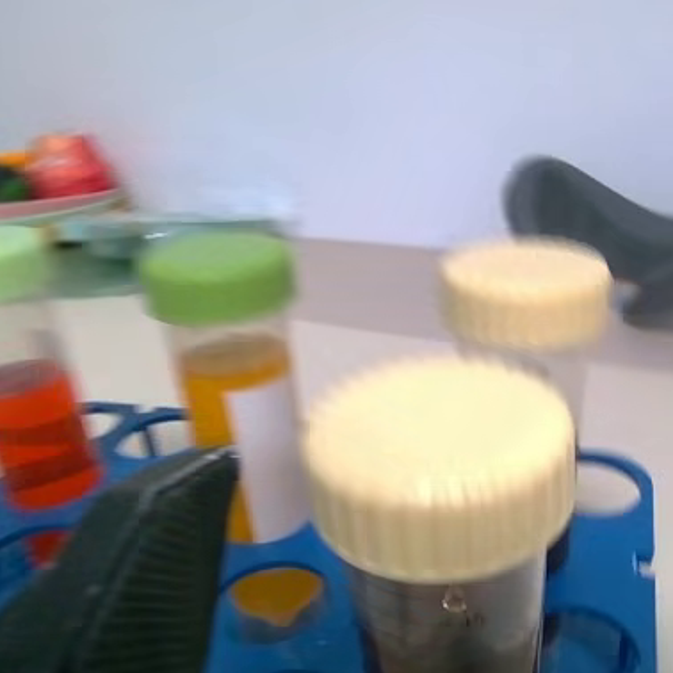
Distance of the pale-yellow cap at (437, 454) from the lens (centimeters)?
Approx. 8.7 centimeters.
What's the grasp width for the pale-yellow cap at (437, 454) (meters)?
Approx. 0.034 meters.
